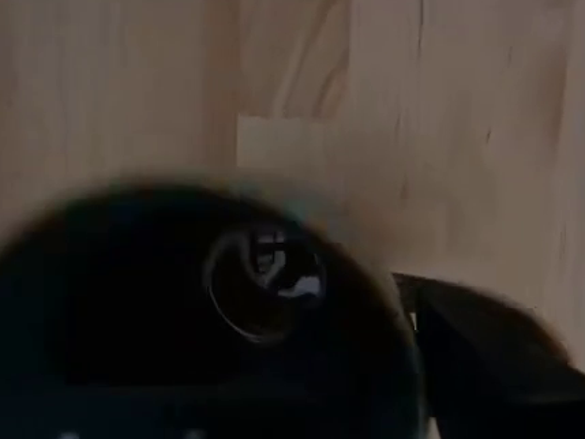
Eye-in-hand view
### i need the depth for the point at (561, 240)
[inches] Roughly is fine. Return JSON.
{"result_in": 7}

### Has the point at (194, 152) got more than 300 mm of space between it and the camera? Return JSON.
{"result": false}

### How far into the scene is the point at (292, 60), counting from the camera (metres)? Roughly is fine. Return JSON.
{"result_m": 0.19}

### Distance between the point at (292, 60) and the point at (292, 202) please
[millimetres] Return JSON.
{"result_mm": 60}

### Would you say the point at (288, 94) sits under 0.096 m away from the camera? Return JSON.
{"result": false}

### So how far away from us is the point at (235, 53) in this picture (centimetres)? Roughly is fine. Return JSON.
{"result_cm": 19}

